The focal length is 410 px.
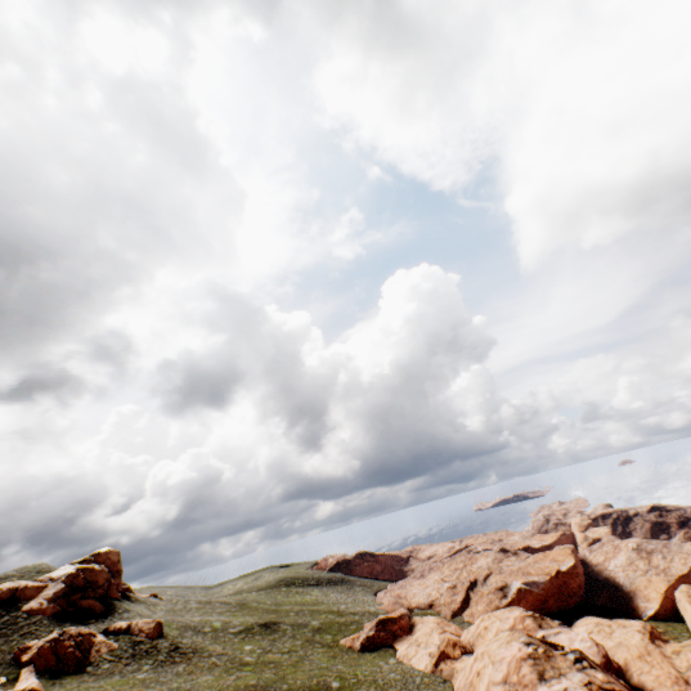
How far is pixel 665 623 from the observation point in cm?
5756

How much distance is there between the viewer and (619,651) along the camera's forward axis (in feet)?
137

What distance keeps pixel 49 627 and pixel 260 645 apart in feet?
73.5

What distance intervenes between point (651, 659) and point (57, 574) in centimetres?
6823

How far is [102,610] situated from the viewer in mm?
48398

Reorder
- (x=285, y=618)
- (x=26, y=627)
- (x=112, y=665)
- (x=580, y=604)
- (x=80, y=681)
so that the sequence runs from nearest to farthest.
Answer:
(x=80, y=681), (x=112, y=665), (x=26, y=627), (x=285, y=618), (x=580, y=604)

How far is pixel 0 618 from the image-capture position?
1719 inches

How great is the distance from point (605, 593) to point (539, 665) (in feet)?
180

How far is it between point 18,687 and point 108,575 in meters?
19.1

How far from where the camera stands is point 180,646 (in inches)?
1734

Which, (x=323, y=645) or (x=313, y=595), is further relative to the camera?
(x=313, y=595)

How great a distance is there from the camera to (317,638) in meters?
52.1

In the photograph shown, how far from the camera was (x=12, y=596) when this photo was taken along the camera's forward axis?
4668 cm

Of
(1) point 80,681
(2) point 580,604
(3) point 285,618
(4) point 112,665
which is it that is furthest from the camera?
(2) point 580,604

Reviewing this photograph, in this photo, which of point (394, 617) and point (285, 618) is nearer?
point (394, 617)

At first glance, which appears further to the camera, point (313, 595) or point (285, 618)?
point (313, 595)

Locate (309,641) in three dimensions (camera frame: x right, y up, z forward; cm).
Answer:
(-444, -3871, 5096)

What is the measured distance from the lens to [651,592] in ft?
207

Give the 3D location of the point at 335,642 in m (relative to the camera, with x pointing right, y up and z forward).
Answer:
(-1.14, -39.21, 51.18)

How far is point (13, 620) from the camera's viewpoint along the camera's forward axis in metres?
43.6

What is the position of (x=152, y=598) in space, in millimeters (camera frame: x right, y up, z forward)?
(-29138, -39359, 62200)

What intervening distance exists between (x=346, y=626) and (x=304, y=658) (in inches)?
561

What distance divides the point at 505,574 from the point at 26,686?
68213mm
